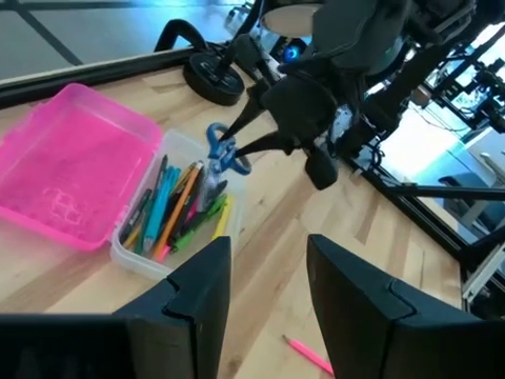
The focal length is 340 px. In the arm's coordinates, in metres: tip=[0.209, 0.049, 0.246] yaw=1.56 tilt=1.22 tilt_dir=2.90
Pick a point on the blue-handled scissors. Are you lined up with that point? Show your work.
Blue-handled scissors: pixel (224, 162)
Where the gripper would land, going straight down: below the picture
Gap right in the picture: about 0.060 m
Gap up in the picture: about 0.248 m
Picture right, in the arm's axes = (cos(yaw), sin(yaw)) = (cos(1.56), sin(1.56)) = (0.011, 1.000)
Picture up, in the arm's axes = (-sin(yaw), cos(yaw)) = (-1.000, 0.011)
Move = gap right * picture right + gap up * picture up = 0.060 * (0.011, 1.000) + 0.248 * (-1.000, 0.011) = (-0.247, 0.063) m
Goal = tip + move = (0.209, 0.049) + (-0.247, 0.063) = (-0.038, 0.112) m
Length of the move = sqrt((-0.247)^2 + 0.063^2) = 0.255 m
Lined up (within 0.02 m)? 0.255 >= 0.02, so no
